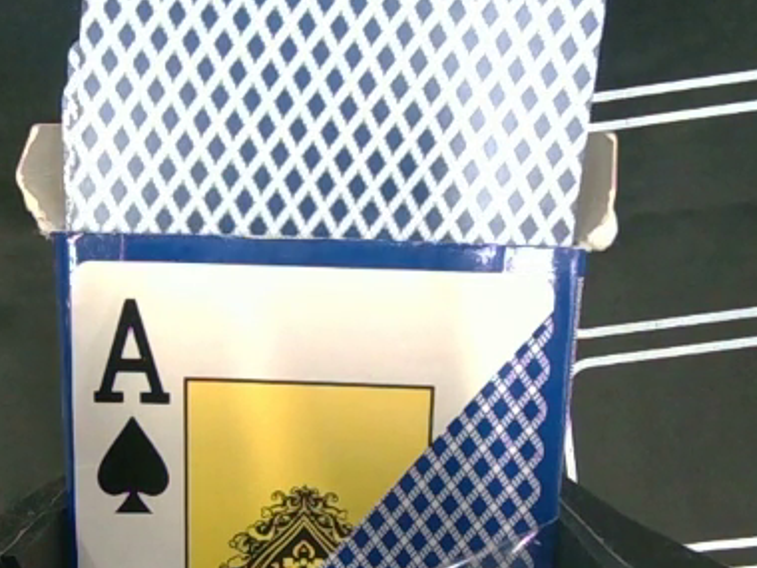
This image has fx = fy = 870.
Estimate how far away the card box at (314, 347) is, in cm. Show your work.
Actual size: about 6.1 cm
Opposite edges: (69, 339), (569, 357)
Size in the image = sqrt((569 - 69)^2 + (357 - 339)^2) = 500 px
Depth = focal length * actual size / size in the image = 870 * 6.1 / 500 = 10.6 cm
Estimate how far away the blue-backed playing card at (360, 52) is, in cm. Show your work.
Actual size: about 6.3 cm
Opposite edges: (72, 43), (598, 60)
Size in the image = sqrt((598 - 72)^2 + (60 - 43)^2) = 526 px
Depth = focal length * actual size / size in the image = 870 * 6.3 / 526 = 10.4 cm
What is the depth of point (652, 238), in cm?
29.2
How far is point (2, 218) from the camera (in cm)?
30.6
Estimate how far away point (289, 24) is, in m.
0.101
